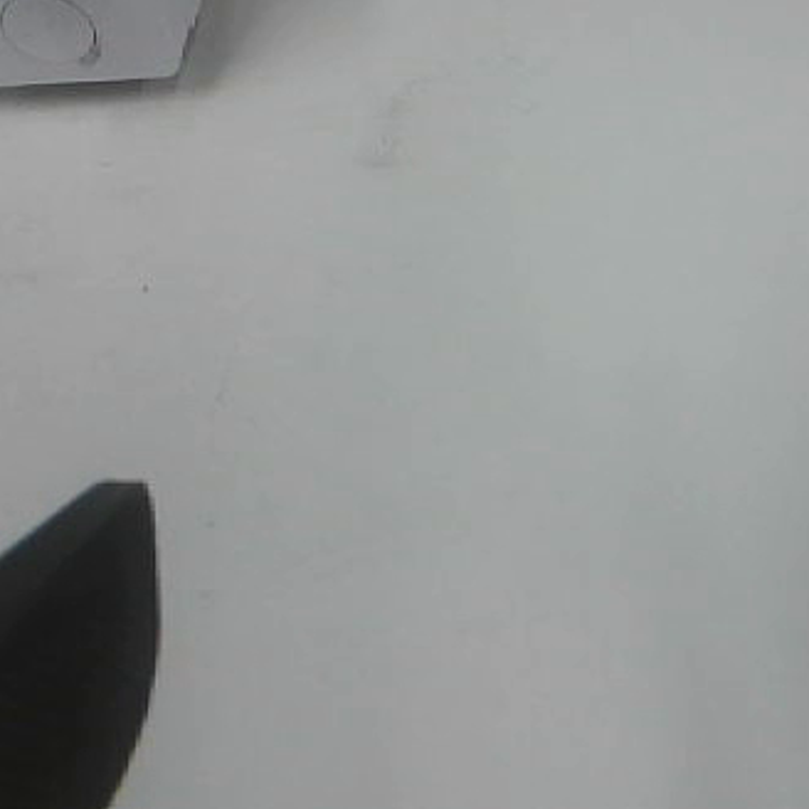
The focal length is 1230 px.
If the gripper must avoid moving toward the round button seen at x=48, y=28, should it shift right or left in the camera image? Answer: Right.
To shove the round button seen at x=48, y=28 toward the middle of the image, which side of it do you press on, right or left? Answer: Left.
